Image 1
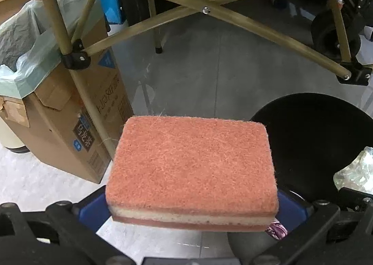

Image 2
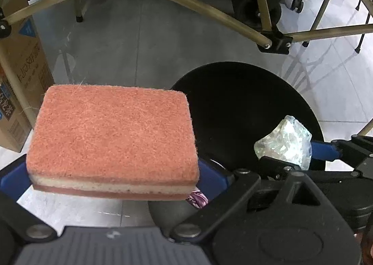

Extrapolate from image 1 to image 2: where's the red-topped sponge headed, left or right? left
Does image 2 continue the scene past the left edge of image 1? no
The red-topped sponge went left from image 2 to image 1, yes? no
